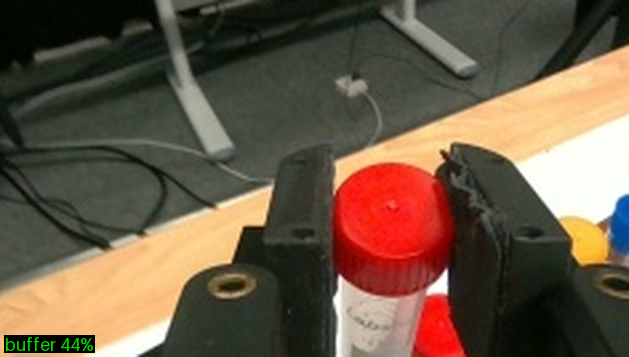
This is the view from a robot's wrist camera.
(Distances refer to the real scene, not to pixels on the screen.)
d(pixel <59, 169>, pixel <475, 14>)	5 feet.
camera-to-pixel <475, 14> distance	6 feet.
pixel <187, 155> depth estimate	5 feet.
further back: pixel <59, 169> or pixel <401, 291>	Pixel <59, 169>.
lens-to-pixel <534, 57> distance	6 feet.
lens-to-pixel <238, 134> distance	5 feet.
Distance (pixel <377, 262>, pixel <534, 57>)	6 feet.
